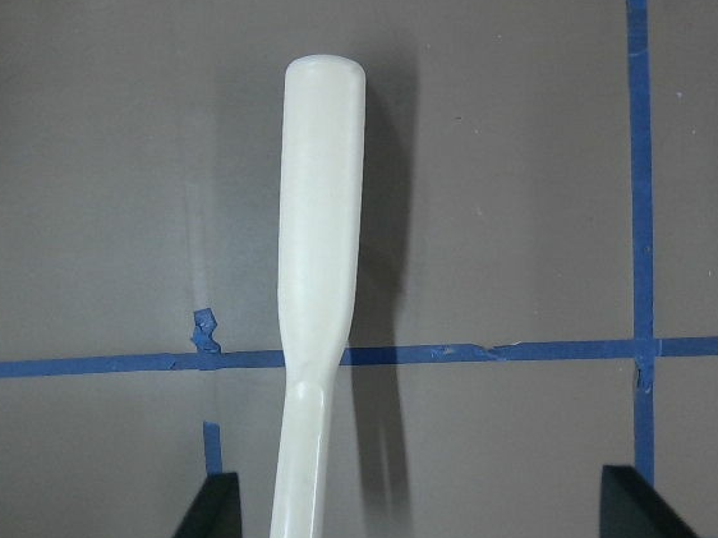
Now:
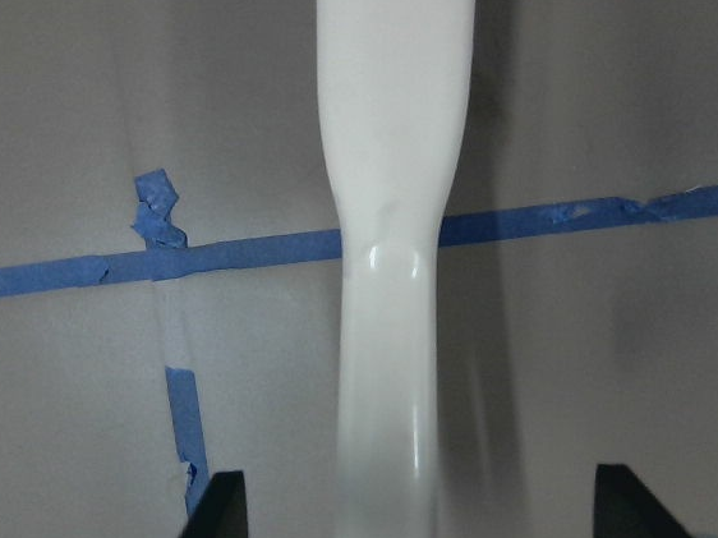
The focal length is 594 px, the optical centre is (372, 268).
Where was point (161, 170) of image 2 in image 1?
[209, 309]
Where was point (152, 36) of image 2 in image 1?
[207, 235]
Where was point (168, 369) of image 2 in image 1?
[204, 422]
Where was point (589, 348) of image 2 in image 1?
[451, 433]
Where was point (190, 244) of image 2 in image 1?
[222, 351]
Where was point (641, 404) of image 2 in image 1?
[483, 471]
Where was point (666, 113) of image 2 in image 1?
[500, 297]
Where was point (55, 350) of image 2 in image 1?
[142, 405]
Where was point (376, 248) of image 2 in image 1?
[300, 384]
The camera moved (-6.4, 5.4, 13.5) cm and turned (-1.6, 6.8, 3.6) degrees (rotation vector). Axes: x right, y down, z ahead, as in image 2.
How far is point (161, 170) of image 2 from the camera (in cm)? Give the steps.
Match in image 1: (209, 309)
Lens distortion: small
Without the rotation = (209, 309) rotated by (1.6, -6.8, -3.6) degrees = (133, 307)
Shift in y = 307 - 170 = 137 px
Pixels from centre = 307 - 268 = 39 px
Depth = (focal length * move down - pixels from centre * move ahead) / shift = (594 * 5.4 - 39 * 13.5) / 137 = (3207.6 - 526.5) / 137 = 2681.1 / 137 = 19.6 cm
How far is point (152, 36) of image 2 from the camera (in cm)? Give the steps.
Match in image 1: (207, 235)
Lens distortion: small
Without the rotation = (207, 235) rotated by (1.6, -6.8, -3.6) degrees = (125, 230)
Shift in y = 230 - 36 = 194 px
Pixels from centre = 230 - 268 = -38 px
Depth = (focal length * move down - pixels from centre * move ahead) / shift = (594 * 5.4 - (-38) * 13.5) / 194 = (3207.6 - (-513)) / 194 = 3720.6 / 194 = 19.2 cm
